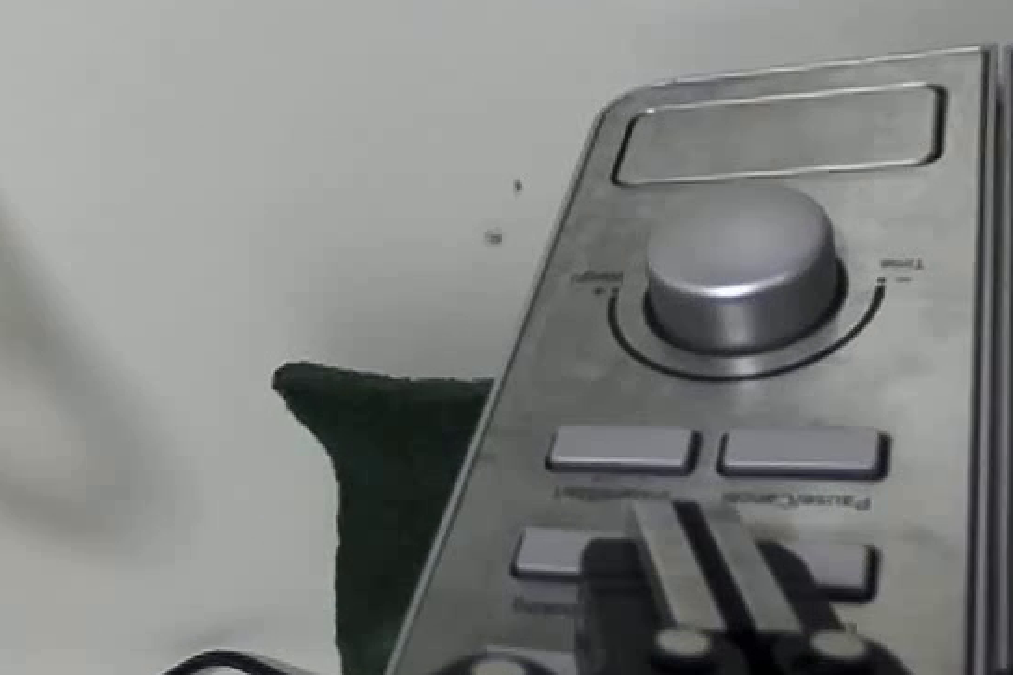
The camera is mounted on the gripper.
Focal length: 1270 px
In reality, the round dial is 31mm wide.
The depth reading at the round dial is 206mm.
